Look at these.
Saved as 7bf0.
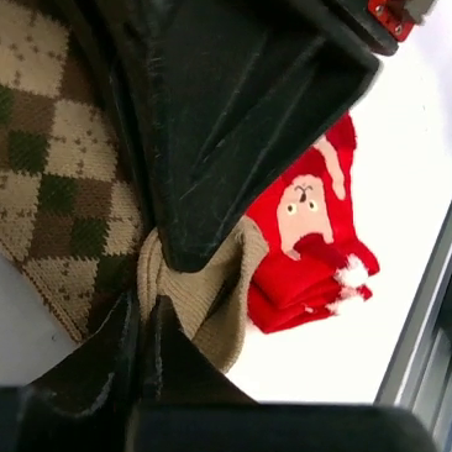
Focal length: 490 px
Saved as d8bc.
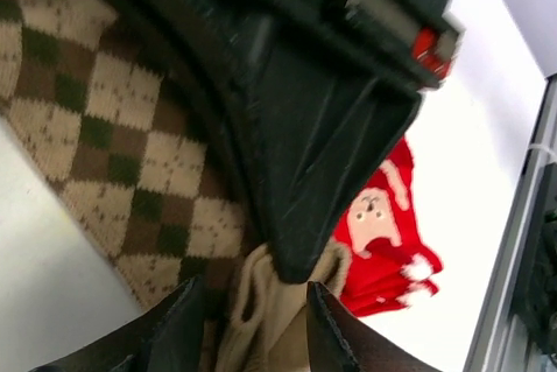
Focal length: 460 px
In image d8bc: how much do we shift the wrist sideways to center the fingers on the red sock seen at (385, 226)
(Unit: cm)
right 6.5 centimeters
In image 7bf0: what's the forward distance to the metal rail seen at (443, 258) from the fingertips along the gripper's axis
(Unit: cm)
11.9 centimeters
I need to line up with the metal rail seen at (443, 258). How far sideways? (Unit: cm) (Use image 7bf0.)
right 18.9 centimeters
